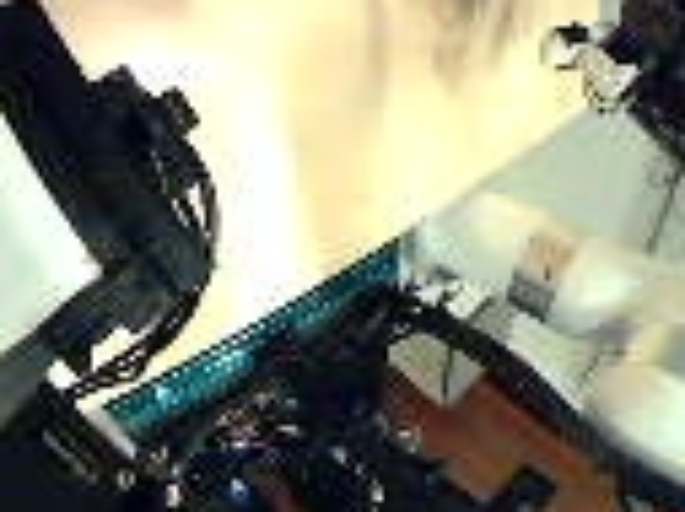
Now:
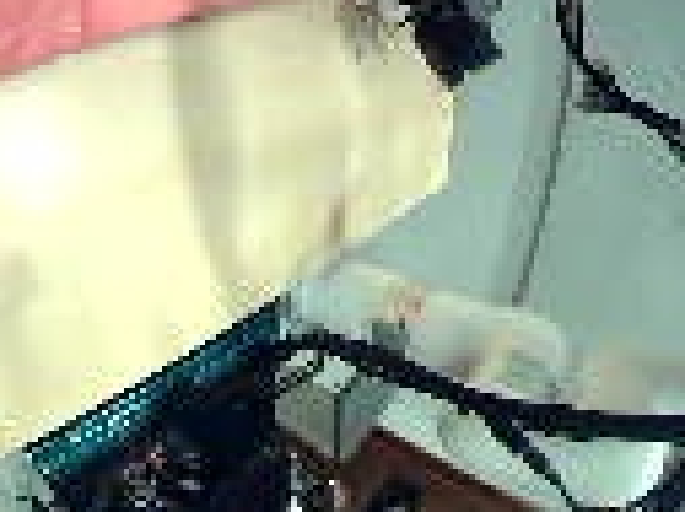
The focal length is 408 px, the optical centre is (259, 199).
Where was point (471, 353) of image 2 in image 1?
[633, 314]
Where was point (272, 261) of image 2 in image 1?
[399, 192]
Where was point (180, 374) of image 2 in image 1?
[288, 320]
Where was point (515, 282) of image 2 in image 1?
[650, 228]
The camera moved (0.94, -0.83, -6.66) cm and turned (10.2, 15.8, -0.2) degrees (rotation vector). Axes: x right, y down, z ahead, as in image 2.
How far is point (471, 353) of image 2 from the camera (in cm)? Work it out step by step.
Match in image 1: (633, 314)
Lens distortion: too large to triangulate
Depth: about 36.2 cm
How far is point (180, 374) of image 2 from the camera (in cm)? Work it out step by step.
Match in image 1: (288, 320)
Lens distortion: too large to triangulate
Depth: about 40.4 cm
